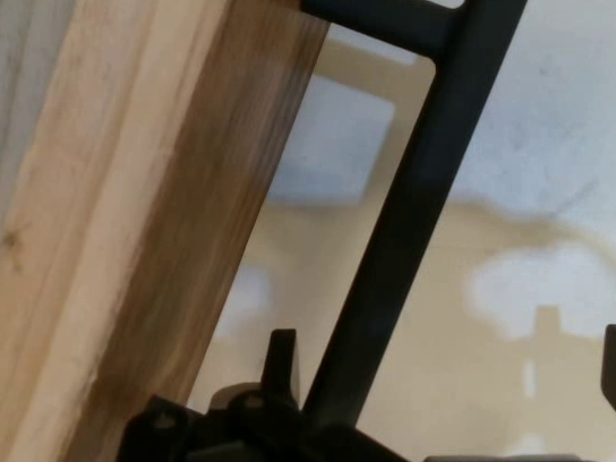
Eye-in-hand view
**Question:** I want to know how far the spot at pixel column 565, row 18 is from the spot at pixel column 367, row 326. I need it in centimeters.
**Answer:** 14.1

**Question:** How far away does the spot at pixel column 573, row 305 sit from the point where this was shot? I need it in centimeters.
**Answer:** 23.8

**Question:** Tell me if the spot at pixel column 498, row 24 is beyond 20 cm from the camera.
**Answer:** No.

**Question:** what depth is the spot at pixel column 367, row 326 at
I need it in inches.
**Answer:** 6.7

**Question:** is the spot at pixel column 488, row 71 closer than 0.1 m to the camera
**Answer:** No.

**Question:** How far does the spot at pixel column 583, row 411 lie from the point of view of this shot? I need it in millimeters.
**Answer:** 237

